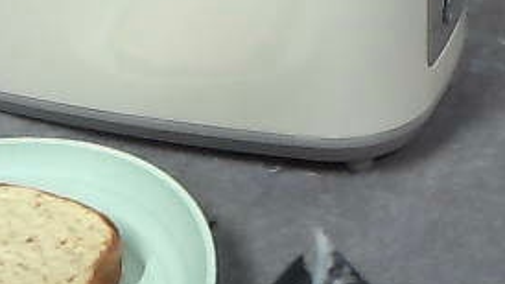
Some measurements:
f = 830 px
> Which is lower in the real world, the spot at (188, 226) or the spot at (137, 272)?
the spot at (137, 272)
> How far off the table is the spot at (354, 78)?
0.051 meters
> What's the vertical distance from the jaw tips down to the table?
0.126 meters
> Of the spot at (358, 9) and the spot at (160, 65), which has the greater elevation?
the spot at (358, 9)
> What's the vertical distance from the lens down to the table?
0.220 meters
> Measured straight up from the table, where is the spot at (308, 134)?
0.024 meters
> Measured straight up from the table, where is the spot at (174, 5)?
0.081 meters
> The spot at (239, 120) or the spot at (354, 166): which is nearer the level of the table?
the spot at (354, 166)
